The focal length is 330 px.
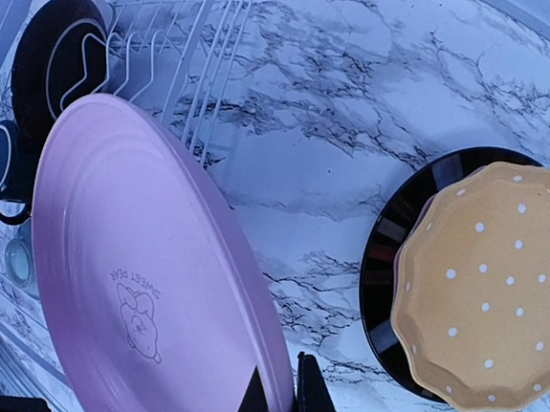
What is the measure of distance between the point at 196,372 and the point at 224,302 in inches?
1.73

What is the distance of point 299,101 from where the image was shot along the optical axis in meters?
0.292

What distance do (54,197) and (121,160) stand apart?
0.071 metres

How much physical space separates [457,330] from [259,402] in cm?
21.1

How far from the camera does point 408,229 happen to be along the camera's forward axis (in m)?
0.244

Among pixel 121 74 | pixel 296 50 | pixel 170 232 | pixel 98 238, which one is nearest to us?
pixel 170 232

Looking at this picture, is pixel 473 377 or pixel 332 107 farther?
pixel 332 107

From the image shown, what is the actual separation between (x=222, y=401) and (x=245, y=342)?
3.7 centimetres

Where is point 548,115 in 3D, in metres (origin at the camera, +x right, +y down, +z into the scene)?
(0.267, -0.089, 0.236)

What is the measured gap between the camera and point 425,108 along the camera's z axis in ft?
0.873

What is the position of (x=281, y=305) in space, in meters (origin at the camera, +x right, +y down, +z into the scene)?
(0.006, 0.089, 0.287)

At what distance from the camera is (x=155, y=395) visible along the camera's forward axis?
144 millimetres

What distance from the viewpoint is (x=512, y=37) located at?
0.804 ft

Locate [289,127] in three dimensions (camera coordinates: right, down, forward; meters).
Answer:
(0.013, -0.071, 0.293)

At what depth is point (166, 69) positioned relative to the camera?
12.86 inches

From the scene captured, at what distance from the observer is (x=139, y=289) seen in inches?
5.45

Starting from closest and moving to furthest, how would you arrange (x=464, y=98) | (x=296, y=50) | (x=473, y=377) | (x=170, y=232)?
(x=170, y=232) → (x=473, y=377) → (x=464, y=98) → (x=296, y=50)

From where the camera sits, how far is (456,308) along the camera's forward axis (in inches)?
8.48

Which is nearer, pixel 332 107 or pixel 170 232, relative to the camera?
pixel 170 232

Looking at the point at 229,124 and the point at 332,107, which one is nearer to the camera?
the point at 332,107

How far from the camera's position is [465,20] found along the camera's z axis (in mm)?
257

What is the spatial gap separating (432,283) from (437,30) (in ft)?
0.778

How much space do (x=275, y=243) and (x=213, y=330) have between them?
0.599ft
